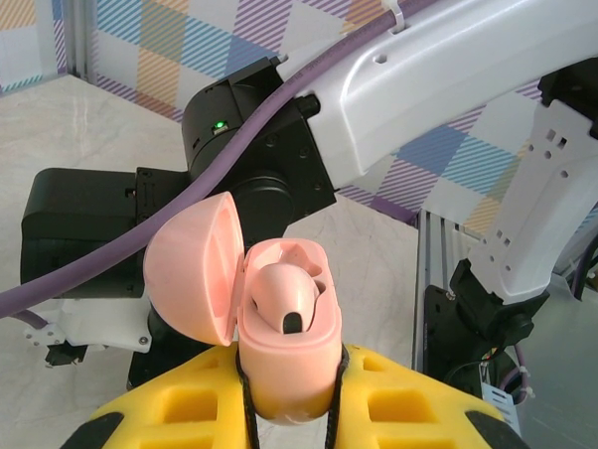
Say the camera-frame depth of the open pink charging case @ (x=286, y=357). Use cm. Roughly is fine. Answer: Somewhere near 7 centimetres.
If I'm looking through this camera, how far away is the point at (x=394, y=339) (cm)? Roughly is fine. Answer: Close to 49 centimetres.
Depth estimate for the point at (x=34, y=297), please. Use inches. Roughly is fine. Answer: It's 5 inches away.
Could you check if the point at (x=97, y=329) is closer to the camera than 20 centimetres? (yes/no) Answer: no
